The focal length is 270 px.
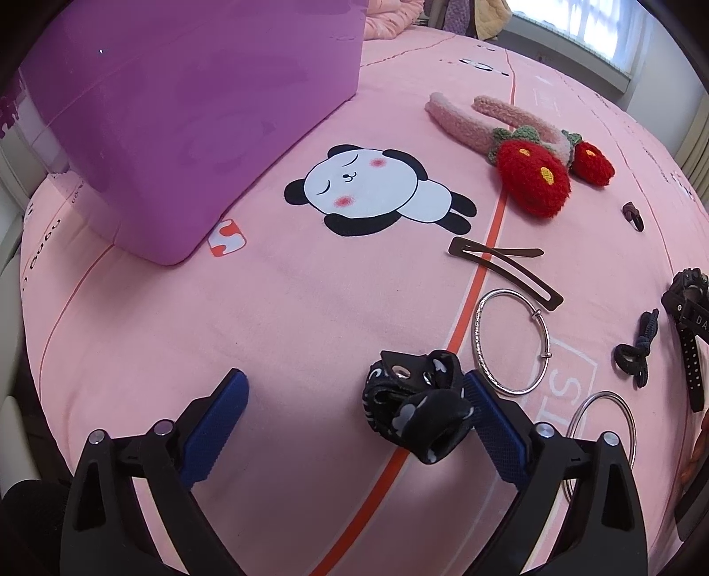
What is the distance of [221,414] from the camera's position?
0.271 feet

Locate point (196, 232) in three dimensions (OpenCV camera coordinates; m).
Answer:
(-0.096, -0.038, 0.141)

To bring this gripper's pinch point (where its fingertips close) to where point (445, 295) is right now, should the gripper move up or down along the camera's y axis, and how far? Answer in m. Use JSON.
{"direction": "up", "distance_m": 0.035}

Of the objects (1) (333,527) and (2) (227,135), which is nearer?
(1) (333,527)

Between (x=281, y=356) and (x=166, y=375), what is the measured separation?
63mm

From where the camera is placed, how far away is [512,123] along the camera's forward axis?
0.24 metres

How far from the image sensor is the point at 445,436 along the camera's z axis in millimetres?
72

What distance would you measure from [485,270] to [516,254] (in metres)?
0.03

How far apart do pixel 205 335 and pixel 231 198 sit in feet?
0.30

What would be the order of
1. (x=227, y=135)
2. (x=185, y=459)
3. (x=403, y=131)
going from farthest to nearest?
(x=403, y=131) > (x=227, y=135) > (x=185, y=459)

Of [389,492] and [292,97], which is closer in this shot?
[389,492]

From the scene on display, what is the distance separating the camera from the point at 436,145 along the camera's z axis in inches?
7.75

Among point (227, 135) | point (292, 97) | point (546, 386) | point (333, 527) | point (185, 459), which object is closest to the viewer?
point (185, 459)

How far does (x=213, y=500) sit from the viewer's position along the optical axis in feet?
0.26

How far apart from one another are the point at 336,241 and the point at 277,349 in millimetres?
65

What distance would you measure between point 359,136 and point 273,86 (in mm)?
91

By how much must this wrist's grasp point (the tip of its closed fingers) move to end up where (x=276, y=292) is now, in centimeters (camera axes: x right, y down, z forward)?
(-3.9, -3.7, 0.1)

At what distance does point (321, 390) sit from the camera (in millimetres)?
108

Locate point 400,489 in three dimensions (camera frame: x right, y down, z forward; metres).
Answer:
(0.018, 0.076, 0.086)

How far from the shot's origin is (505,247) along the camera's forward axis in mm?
142

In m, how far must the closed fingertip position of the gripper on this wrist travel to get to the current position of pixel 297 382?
0.03

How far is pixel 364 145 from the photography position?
0.20 metres

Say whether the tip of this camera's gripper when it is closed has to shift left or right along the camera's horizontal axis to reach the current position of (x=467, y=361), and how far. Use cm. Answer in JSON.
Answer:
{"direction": "right", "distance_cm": 5.0}

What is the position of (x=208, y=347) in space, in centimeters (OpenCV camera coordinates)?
(-7.1, 2.5, 11.6)

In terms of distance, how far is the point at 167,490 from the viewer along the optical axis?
0.130 ft

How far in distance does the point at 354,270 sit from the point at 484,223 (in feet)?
0.29

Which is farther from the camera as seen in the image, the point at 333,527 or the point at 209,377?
the point at 209,377
